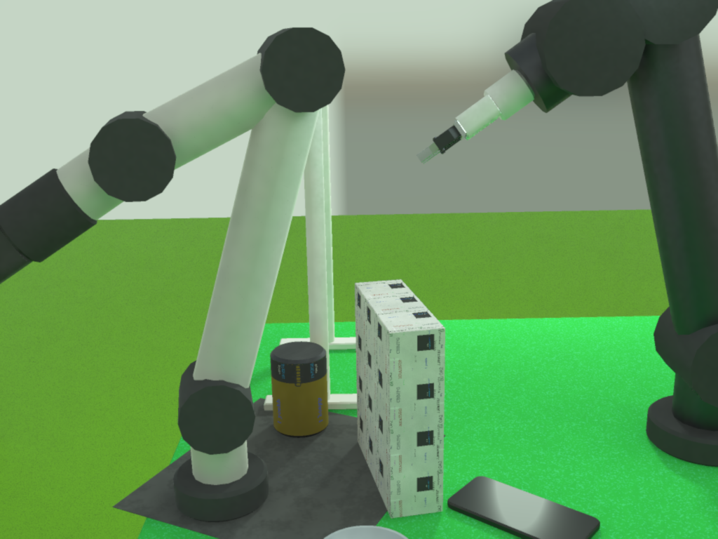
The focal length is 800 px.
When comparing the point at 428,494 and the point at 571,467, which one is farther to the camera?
the point at 571,467

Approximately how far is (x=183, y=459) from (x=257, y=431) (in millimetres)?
111

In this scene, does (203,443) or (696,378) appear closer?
(203,443)

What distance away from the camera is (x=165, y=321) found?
341.5 centimetres

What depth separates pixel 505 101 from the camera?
0.883 metres

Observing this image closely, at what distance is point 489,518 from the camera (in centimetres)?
85.6

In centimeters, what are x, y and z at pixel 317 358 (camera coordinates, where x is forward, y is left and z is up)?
(103.2, 5.4, -11.5)

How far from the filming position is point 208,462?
0.873 m

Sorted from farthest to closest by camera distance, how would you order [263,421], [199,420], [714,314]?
[263,421] > [714,314] > [199,420]

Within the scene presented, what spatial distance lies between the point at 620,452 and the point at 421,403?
32.1 centimetres

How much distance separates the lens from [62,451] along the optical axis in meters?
2.342

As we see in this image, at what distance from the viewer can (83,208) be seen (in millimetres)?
776

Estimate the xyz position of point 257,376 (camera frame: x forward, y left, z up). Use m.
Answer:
(1.250, 0.158, -0.167)

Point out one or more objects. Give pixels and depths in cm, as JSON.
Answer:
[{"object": "phone", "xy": [521, 511], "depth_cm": 86.7}]

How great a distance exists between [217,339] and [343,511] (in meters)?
0.239

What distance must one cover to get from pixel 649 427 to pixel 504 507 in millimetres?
266

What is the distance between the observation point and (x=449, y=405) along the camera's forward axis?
1.140 metres

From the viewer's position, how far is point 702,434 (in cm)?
97.3
